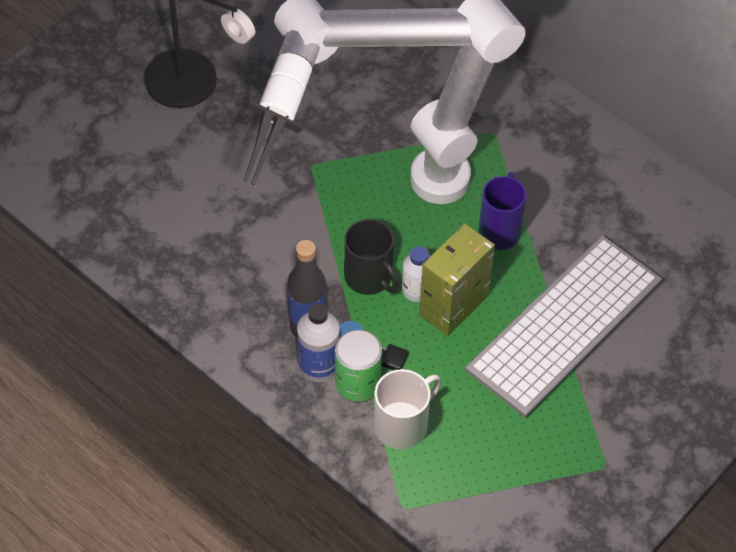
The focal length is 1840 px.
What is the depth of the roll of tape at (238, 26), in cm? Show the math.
Real size ~ 5.9 cm
Endpoints: (225, 12), (250, 38)
Size in pixels = sqrt((250 - 225)**2 + (38 - 12)**2) = 36 px
Distance = focal length * real size / size in pixels = 1840 * 5.9 / 36 = 301.6 cm
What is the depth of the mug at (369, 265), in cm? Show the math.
Real size ~ 12.6 cm
Endpoints: (366, 219), (372, 293)
Size in pixels = sqrt((372 - 366)**2 + (293 - 219)**2) = 74 px
Distance = focal length * real size / size in pixels = 1840 * 12.6 / 74 = 313.3 cm
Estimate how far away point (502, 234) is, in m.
3.100
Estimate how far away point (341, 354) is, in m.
2.895
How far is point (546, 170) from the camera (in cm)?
323.4
